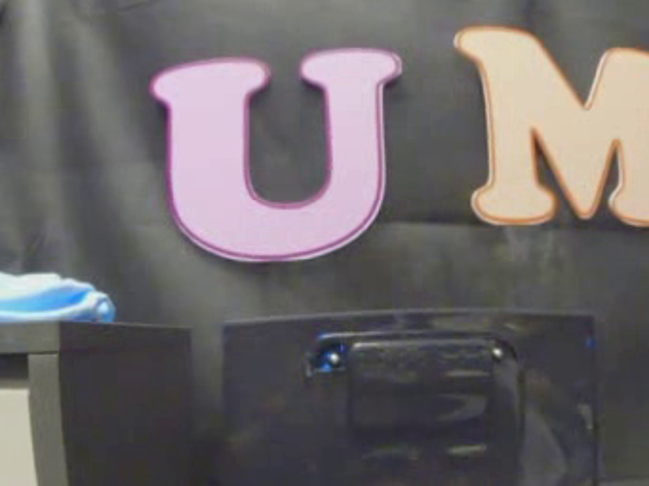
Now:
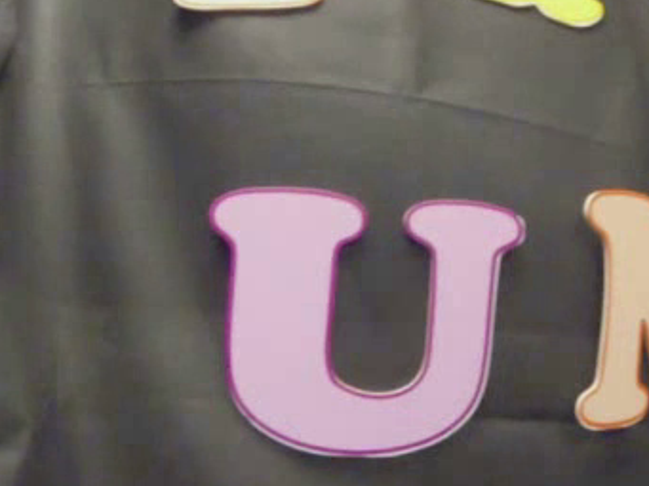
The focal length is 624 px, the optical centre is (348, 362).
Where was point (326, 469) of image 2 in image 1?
[255, 273]
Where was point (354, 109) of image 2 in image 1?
[260, 3]
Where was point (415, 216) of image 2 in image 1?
[307, 64]
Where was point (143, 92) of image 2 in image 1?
[105, 21]
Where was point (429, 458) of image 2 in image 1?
[343, 259]
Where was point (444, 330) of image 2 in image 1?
[340, 148]
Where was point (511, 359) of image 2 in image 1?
[409, 170]
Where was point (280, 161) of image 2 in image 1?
[203, 45]
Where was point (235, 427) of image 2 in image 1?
[180, 245]
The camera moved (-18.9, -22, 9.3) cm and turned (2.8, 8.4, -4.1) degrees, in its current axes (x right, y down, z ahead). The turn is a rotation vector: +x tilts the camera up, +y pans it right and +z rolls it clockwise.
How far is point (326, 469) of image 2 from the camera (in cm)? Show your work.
In image 1: (255, 273)
Lens distortion: too large to triangulate
Estimated depth ≈ 62.9 cm
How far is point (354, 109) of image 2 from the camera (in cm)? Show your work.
In image 1: (260, 3)
Lens distortion: too large to triangulate
Estimated depth ≈ 61.1 cm
